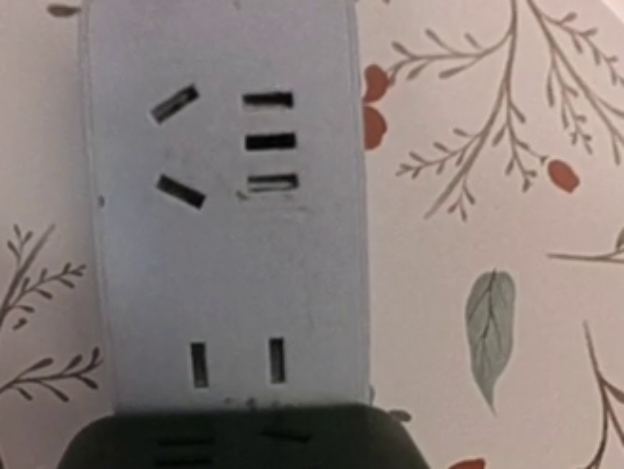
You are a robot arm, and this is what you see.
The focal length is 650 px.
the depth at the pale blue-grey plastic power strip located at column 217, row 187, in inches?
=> 3.9 in.
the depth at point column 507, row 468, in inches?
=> 5.5 in.
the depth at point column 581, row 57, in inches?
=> 5.2 in.
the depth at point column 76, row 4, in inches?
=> 4.7 in.
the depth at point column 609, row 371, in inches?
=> 5.5 in.
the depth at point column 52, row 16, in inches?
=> 4.7 in.
